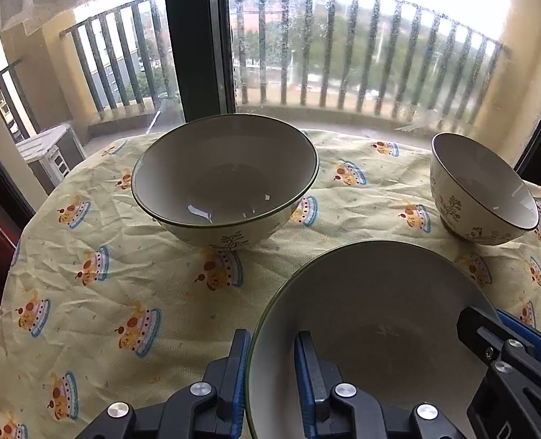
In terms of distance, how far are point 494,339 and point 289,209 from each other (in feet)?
0.420

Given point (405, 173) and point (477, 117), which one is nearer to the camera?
point (405, 173)

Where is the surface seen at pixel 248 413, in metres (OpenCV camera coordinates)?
(-0.008, 0.066, 0.075)

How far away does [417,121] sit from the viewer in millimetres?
487

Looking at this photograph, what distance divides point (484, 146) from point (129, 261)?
1.224 feet

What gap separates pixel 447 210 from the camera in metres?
0.201

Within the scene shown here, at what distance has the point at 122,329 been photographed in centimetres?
16.5

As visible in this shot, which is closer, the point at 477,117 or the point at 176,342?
the point at 176,342

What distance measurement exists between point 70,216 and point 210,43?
1.041 ft

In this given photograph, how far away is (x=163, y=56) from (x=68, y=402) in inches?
82.73

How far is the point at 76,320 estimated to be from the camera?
0.166 metres

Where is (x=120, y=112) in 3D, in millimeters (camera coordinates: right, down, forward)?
(-1207, -937, 1886)

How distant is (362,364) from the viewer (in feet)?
0.399

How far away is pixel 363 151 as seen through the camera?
30.6 centimetres

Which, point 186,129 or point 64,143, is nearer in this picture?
point 186,129

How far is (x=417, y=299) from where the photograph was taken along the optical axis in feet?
0.403

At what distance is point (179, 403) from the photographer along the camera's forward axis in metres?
0.062
